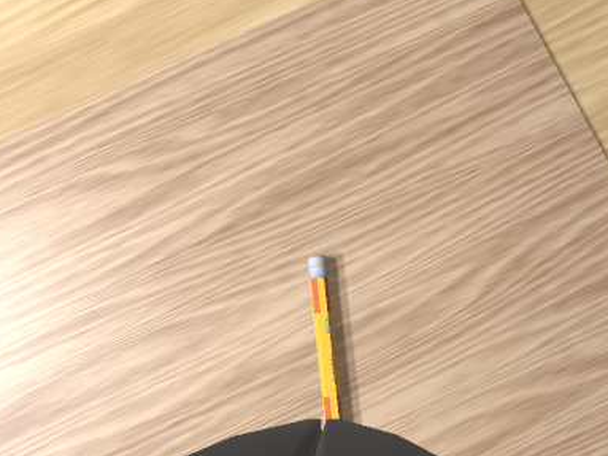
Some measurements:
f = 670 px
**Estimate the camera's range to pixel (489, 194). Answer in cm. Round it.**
Approx. 28 centimeters

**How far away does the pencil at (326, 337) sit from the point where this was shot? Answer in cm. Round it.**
Approx. 27 centimeters

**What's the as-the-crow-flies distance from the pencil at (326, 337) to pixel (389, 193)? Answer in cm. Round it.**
Approx. 7 centimeters

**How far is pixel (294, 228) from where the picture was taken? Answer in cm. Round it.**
Approx. 28 centimeters

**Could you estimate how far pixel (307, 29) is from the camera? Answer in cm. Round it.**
Approx. 30 centimeters

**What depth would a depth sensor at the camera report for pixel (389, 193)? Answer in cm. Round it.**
Approx. 28 centimeters

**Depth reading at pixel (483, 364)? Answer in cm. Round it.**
Approx. 27 centimeters

